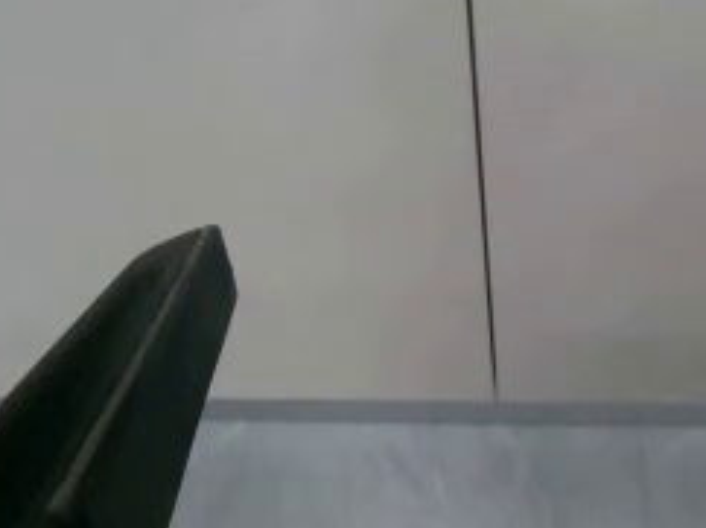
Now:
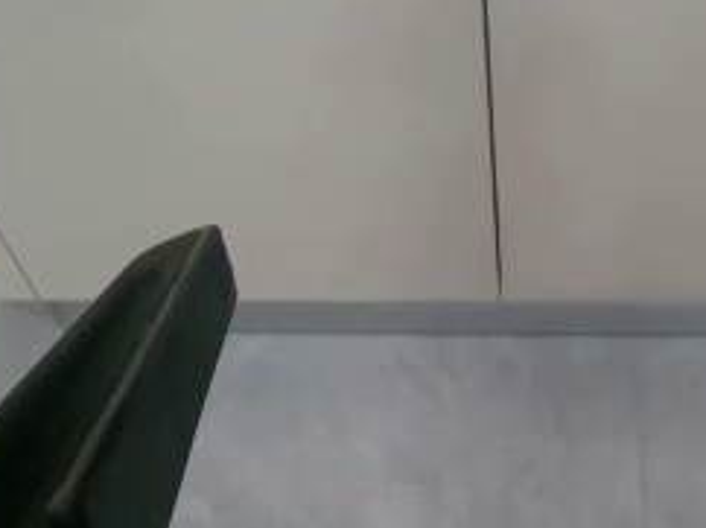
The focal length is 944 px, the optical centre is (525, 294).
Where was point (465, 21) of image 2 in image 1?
[455, 127]
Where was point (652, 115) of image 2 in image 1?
[666, 222]
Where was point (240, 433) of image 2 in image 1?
out of view
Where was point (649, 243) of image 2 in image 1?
[660, 347]
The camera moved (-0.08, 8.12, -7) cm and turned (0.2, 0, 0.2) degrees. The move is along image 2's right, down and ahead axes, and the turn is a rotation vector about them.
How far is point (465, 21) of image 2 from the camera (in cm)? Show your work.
Match in image 1: (455, 127)
Lens distortion: small
With the camera's turn undone = (455, 127) rotated by (-0.2, 0, -0.2) degrees = (454, 131)
Parallax in y = 131 - 21 = 110 px
Pixels from centre = 131 - 294 = -163 px
Depth = (focal length × move down - pixels from centre × move ahead) / parallax = (944 × 8.12 - (-163) × (-7)) / 110 = (7665.28 - 1141) / 110 = 6524.28 / 110 = 59.3 cm
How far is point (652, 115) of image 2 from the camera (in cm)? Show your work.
Match in image 1: (666, 222)
Lens distortion: small
With the camera's turn undone = (666, 222) rotated by (-0.2, 0, -0.2) degrees = (666, 225)
Parallax in y = 225 - 115 = 110 px
Pixels from centre = 225 - 294 = -69 px
Depth = (focal length × move down - pixels from centre × move ahead) / parallax = (944 × 8.12 - (-69) × (-7)) / 110 = (7665.28 - 483) / 110 = 7182.28 / 110 = 65.3 cm
